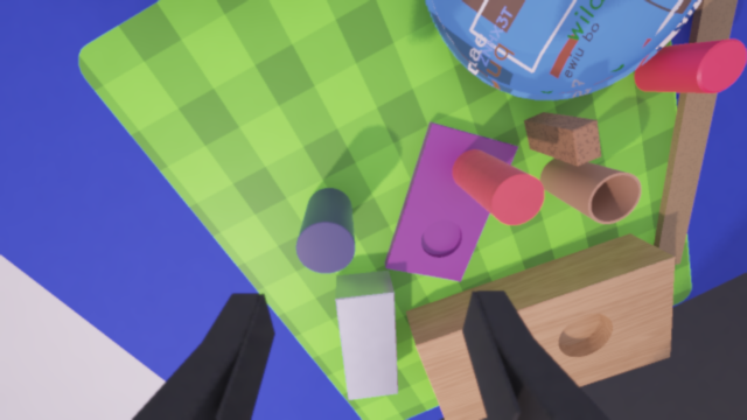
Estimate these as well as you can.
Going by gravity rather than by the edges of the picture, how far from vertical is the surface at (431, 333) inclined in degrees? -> 1
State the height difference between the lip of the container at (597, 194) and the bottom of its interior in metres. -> 0.048
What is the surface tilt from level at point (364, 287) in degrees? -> 90
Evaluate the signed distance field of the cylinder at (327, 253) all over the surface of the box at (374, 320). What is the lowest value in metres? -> 0.042
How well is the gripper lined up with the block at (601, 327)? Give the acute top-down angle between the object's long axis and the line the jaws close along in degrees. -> 19
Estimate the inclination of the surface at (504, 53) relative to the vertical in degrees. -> 75
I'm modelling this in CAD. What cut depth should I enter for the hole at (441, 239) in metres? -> 0.005
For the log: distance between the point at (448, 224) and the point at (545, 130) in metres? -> 0.091
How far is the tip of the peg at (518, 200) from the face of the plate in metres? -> 0.063
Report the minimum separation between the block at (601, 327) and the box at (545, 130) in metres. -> 0.104
